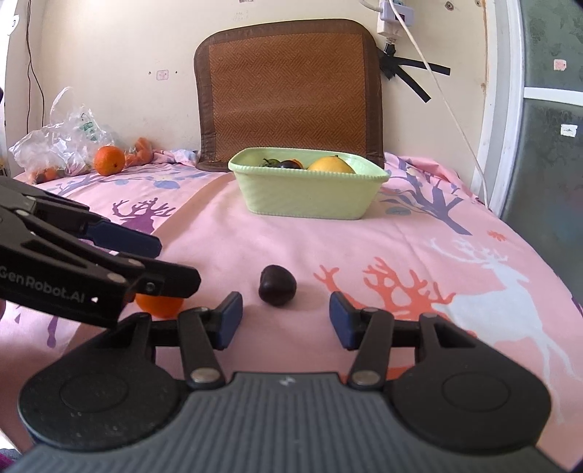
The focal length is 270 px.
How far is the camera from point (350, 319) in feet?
0.324

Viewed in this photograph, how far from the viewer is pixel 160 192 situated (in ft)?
1.156

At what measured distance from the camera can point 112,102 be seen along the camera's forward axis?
555 millimetres

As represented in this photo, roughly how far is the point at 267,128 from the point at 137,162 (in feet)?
1.020

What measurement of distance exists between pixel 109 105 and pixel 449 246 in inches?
31.42

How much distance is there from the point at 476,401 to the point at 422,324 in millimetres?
42

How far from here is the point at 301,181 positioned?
0.259 meters

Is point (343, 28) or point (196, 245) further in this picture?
point (343, 28)

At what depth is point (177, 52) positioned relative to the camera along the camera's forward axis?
493 millimetres

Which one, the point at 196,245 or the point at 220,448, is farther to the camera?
the point at 196,245

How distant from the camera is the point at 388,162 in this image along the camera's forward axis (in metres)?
0.519

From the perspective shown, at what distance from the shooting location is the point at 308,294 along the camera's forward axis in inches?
7.03

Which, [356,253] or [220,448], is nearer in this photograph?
[220,448]

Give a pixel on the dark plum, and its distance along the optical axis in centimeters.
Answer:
(277, 285), 16.1 centimeters

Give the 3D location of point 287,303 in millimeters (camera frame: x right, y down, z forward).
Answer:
(2, 45, 170)

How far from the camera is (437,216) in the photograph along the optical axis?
12.63 inches

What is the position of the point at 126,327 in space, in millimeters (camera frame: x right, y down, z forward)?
(-54, 32, 77)

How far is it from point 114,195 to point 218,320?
13.28 inches

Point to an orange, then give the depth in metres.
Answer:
(108,160), 0.431 metres
